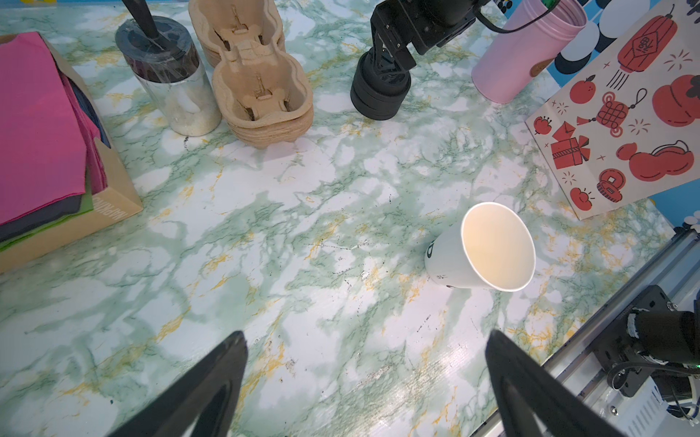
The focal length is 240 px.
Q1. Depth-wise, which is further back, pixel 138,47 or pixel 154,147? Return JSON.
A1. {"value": "pixel 154,147"}

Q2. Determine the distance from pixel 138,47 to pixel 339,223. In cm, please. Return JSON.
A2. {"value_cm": 26.5}

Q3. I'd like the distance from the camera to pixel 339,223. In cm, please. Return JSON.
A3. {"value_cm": 33.5}

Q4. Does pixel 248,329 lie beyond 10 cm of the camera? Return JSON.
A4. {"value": true}

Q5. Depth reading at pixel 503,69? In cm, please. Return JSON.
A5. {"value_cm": 46.2}

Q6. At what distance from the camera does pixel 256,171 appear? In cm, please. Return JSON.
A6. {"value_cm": 33.3}

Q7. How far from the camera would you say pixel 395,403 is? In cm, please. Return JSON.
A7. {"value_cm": 27.4}

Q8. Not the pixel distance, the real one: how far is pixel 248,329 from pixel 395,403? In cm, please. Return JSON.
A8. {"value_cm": 18.0}

